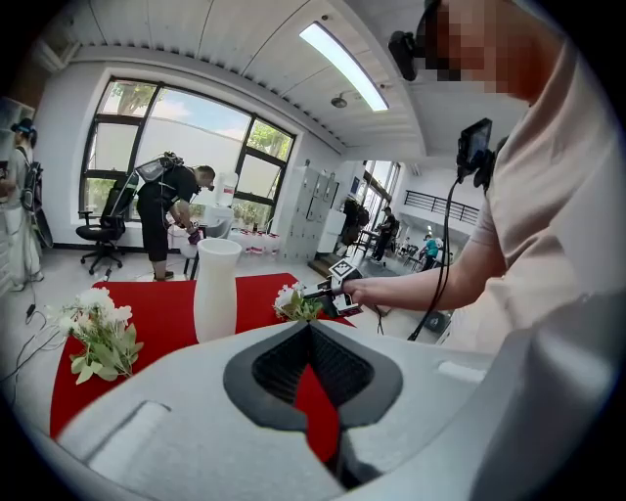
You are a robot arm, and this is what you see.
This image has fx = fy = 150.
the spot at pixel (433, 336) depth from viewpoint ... 5.7 ft
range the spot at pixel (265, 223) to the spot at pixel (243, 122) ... 6.7 ft
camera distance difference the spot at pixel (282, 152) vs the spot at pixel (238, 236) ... 1.3 ft
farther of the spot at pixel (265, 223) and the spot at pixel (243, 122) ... the spot at pixel (265, 223)
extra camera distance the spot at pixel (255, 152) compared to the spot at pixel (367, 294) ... 6.6 ft
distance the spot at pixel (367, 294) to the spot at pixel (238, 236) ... 7.8 ft
